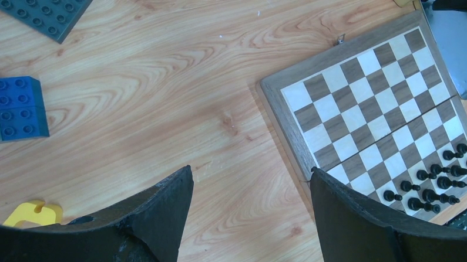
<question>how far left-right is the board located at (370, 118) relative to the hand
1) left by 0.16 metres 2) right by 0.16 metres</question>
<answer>2</answer>
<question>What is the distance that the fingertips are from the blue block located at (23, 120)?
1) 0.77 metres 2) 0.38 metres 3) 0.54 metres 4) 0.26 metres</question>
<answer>4</answer>
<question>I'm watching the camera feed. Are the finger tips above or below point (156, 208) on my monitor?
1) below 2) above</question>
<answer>2</answer>
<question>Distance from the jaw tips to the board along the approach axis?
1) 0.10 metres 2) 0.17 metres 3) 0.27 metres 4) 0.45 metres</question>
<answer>2</answer>
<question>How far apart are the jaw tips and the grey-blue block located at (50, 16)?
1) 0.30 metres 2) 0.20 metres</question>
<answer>1</answer>
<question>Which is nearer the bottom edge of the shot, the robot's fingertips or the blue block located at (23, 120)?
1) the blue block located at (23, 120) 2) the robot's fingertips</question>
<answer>2</answer>
